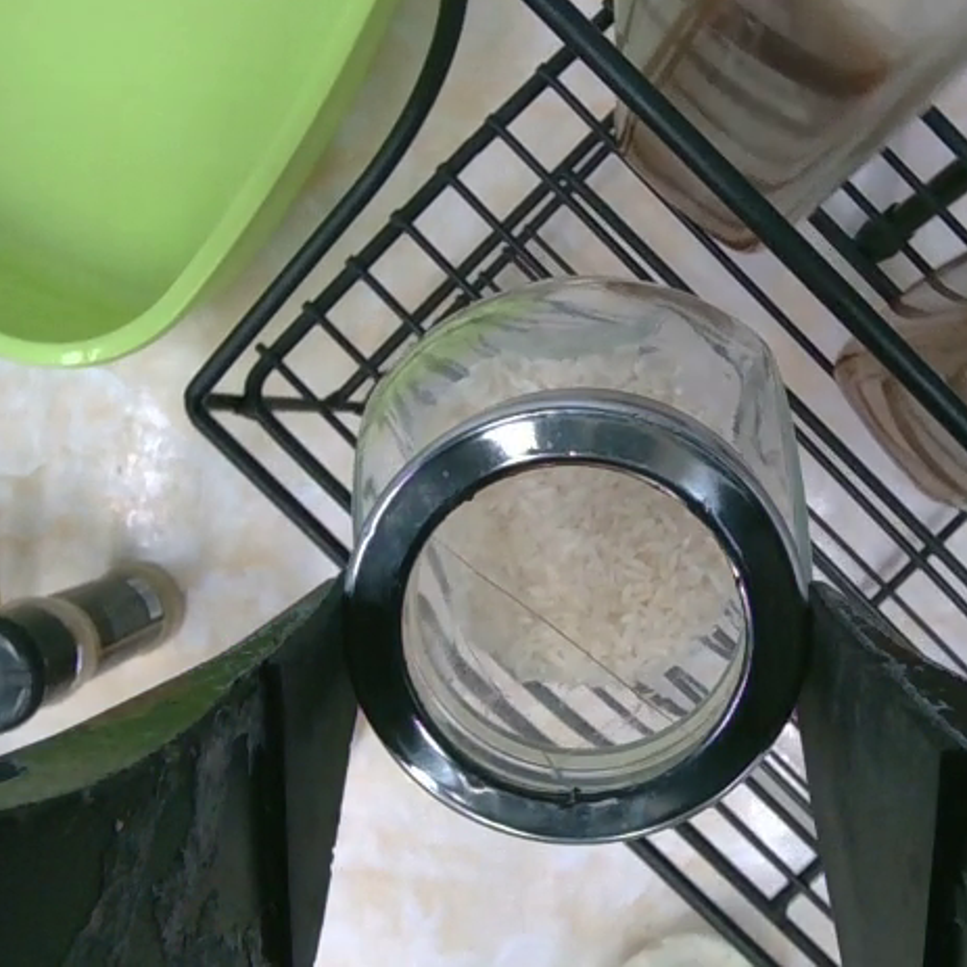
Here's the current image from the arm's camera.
Moving the jar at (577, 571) over to the rack at (959, 575) requires a horizontal shift in the frame to the right.
toward the jar, the camera-relative depth direction for the rack at (959, 575): closer
